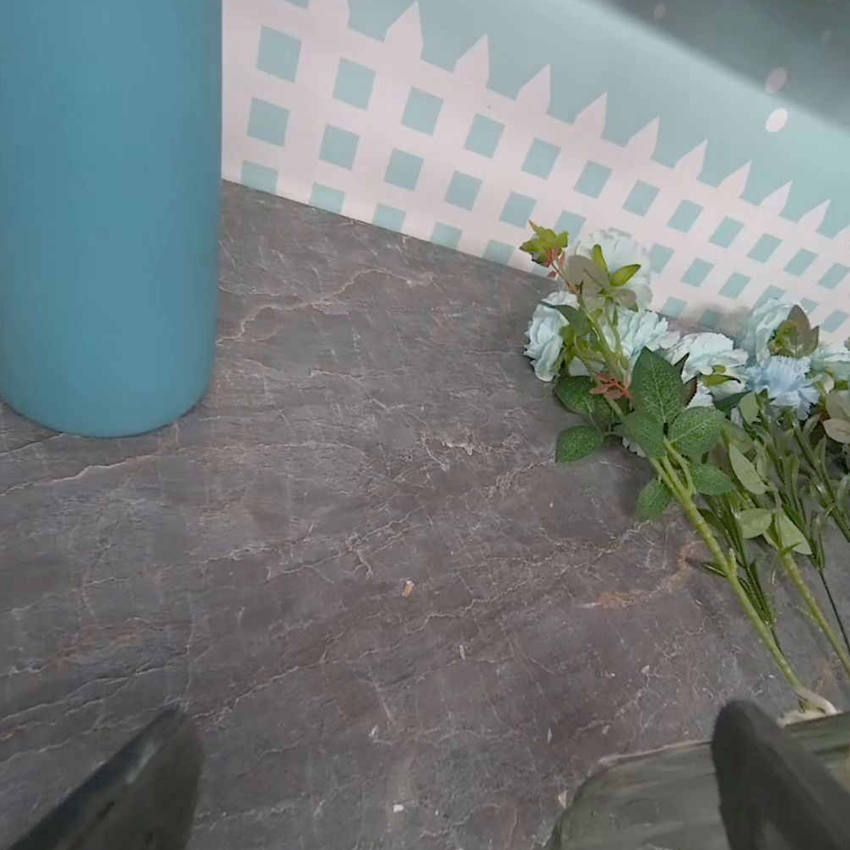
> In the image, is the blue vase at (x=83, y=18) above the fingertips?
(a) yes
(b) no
a
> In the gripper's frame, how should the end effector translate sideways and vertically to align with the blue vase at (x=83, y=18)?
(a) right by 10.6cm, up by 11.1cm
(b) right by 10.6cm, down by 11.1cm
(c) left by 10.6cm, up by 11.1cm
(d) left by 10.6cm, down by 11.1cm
c
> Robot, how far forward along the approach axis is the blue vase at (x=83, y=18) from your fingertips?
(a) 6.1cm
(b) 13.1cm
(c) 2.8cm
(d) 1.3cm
b
